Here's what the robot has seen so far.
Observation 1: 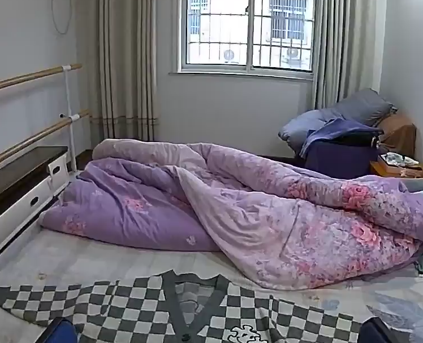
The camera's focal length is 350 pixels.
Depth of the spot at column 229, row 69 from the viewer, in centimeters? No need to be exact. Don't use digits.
Three hundred fifty-one centimetres
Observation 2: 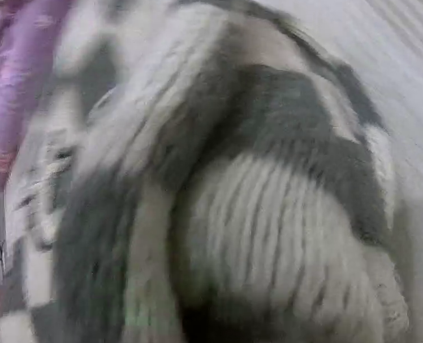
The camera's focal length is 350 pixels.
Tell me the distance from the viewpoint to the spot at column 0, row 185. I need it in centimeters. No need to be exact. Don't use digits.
One hundred two centimetres
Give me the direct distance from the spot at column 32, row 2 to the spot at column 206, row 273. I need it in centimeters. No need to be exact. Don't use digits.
Eighty centimetres
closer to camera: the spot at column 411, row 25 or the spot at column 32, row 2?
The spot at column 411, row 25
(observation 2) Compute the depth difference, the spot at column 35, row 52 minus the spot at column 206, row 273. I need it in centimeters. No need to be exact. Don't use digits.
Sixty-four centimetres
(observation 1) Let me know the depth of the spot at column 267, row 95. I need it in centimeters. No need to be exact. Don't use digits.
Three hundred forty-three centimetres
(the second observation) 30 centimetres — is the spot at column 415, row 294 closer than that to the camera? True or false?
True
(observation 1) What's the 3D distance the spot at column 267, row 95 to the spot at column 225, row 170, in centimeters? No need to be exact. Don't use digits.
One hundred ninety-one centimetres
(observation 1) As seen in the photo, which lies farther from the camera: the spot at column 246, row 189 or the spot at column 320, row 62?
The spot at column 320, row 62
